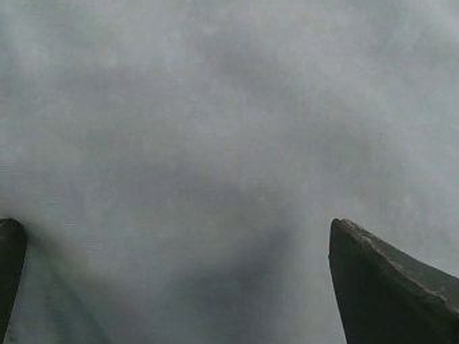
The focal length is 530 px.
**left/right distance from the fingertips to the cloth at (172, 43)
In mm, please.**
1 to the left

**Distance from the jaw tips to the cloth along the approach axis, in mm? Number only.**
54

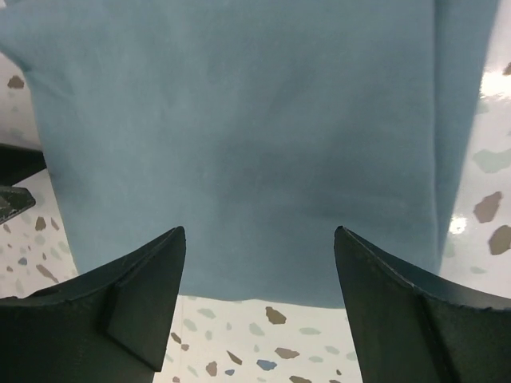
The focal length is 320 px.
**Distance from the jaw tips to the cloth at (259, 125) along the approach axis, in mm? Number only.**
89

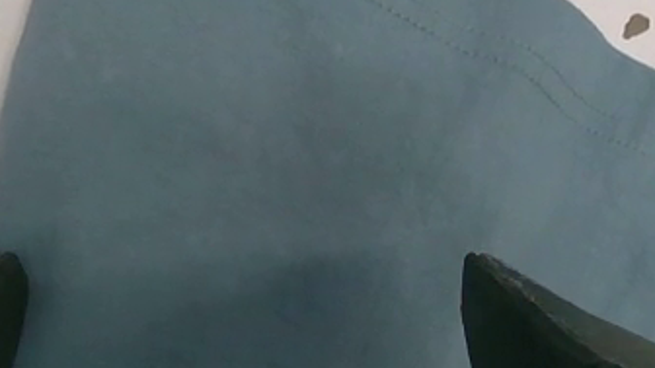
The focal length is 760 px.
**Distance from the jaw tips to the cloth at (279, 104) along the approach axis, in mm? Number only.**
48

